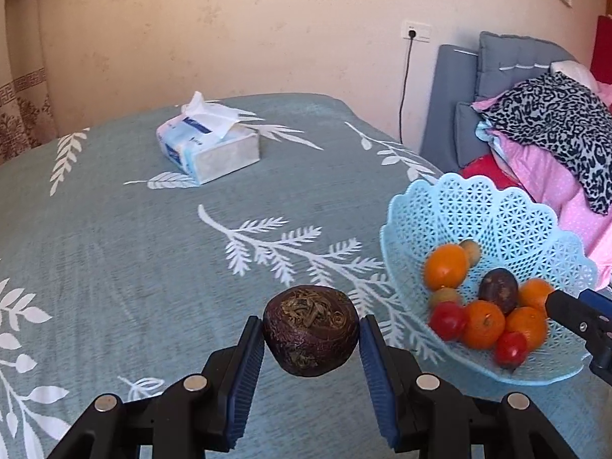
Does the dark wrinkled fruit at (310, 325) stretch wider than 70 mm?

no

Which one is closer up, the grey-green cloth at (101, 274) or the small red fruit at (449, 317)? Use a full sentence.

Measured from the camera, the closer of the grey-green cloth at (101, 274) and the small red fruit at (449, 317) is the small red fruit.

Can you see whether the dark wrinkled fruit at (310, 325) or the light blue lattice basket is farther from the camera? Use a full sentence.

Of the dark wrinkled fruit at (310, 325) and the light blue lattice basket, the one sitting further away is the light blue lattice basket.

